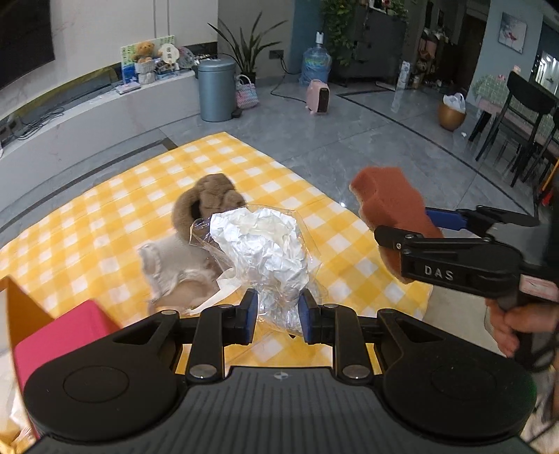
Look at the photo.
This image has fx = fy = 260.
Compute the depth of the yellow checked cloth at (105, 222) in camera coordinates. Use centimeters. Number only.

37.8

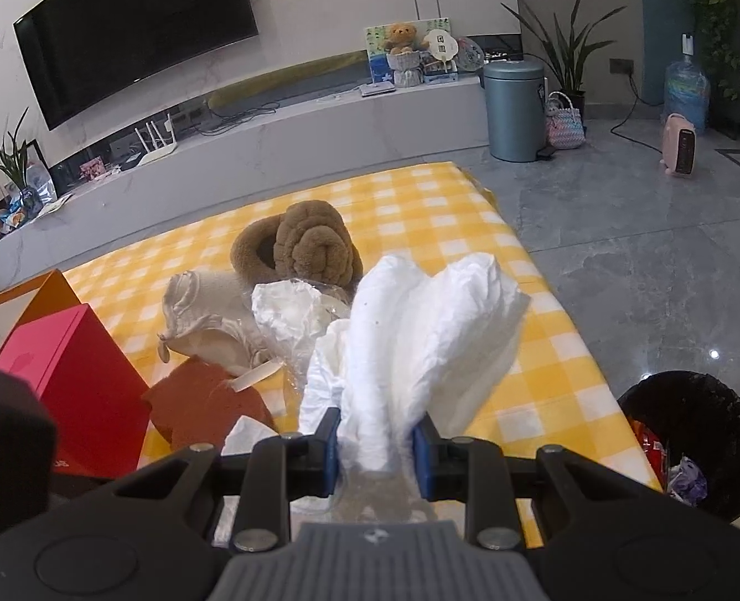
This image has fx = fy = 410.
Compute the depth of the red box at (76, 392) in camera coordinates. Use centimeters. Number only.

24.1

